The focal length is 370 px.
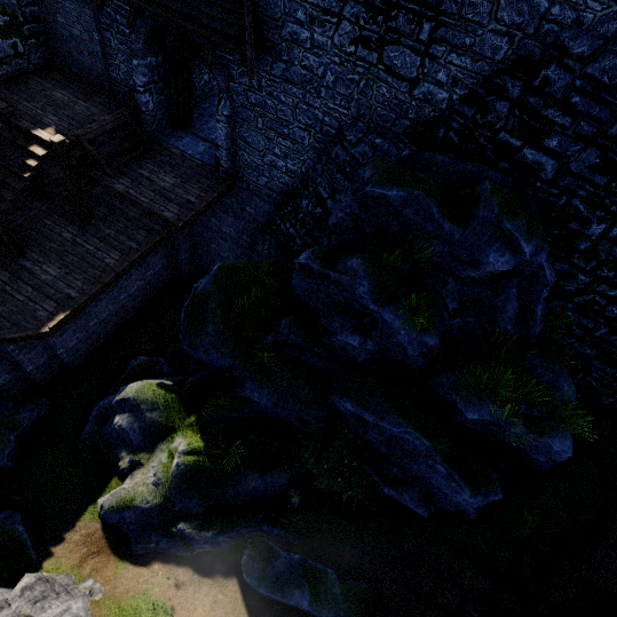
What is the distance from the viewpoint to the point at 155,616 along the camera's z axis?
970 centimetres

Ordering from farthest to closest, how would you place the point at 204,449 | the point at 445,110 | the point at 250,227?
1. the point at 250,227
2. the point at 204,449
3. the point at 445,110

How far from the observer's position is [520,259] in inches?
296

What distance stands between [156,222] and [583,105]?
12784mm

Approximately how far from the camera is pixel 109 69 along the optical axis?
462 inches

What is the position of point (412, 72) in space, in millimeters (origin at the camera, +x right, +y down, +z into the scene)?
(2281, -5214, 7972)

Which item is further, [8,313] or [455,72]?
[8,313]

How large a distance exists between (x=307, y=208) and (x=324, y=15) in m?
4.80

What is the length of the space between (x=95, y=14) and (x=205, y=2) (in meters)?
4.70

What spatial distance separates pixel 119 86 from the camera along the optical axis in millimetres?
11995

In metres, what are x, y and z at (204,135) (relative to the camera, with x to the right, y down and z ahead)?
(-3.94, -6.53, 13.38)

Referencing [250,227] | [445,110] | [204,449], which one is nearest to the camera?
[445,110]

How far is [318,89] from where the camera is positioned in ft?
29.9

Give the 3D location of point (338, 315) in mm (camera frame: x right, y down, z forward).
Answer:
(713, 151, 9090)

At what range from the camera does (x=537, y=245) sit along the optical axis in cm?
748

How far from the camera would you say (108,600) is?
9.76 metres

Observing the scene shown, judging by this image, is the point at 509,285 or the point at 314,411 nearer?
the point at 509,285

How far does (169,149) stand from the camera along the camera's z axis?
1253 cm

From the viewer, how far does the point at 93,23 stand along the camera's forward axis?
1058 cm

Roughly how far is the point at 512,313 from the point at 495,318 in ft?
1.26

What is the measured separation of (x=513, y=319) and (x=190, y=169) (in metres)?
10.7

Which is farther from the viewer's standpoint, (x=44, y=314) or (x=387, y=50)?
(x=44, y=314)

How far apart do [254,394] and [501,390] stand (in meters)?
6.07
